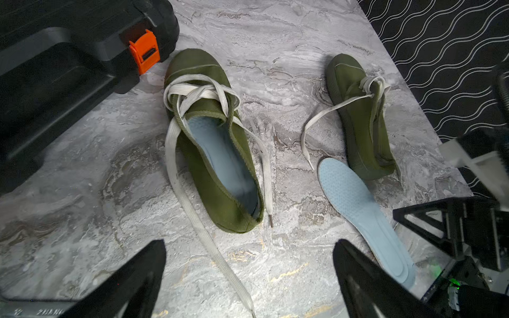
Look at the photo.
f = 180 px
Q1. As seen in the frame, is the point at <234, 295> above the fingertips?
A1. No

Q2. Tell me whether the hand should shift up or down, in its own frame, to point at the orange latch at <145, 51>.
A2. Up

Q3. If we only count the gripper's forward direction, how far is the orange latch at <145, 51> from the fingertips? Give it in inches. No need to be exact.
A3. 8 inches

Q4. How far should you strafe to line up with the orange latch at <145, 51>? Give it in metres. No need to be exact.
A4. Left: 0.14 metres

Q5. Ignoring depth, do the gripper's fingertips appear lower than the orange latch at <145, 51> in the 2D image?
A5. Yes

